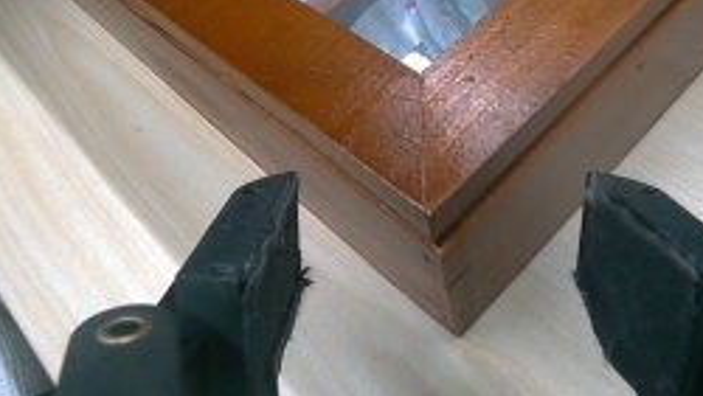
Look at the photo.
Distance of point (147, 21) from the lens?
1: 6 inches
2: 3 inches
1: 6 inches
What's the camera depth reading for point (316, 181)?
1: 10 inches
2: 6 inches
2: 6 inches
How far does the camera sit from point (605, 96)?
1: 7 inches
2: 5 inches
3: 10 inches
2: 5 inches
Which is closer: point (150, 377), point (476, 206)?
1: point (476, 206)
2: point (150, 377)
2: point (150, 377)
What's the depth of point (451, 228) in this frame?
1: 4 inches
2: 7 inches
1: 4 inches
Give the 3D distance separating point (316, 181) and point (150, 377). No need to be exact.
3 inches
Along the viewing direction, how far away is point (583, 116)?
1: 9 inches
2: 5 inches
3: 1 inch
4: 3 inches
2: 5 inches
